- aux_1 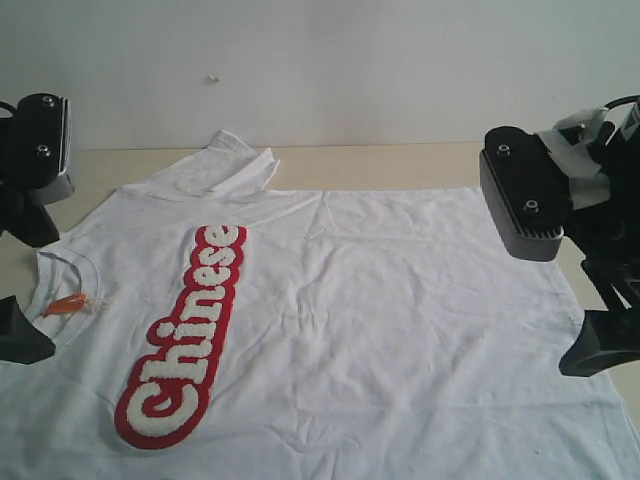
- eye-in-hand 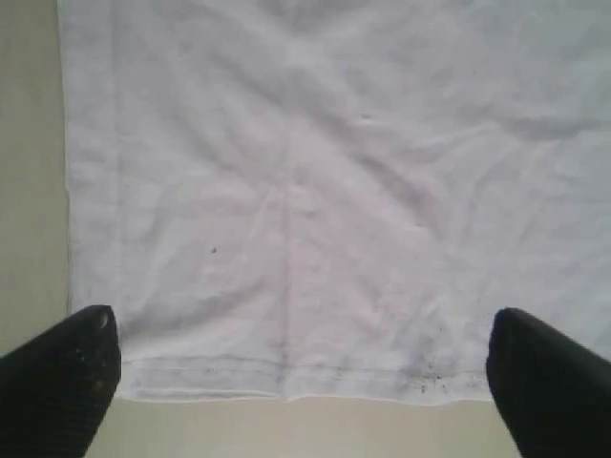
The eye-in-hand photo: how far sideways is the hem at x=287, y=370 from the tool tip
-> left 8 millimetres
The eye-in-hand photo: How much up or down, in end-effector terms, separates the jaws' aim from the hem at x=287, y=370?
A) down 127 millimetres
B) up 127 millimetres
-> A)
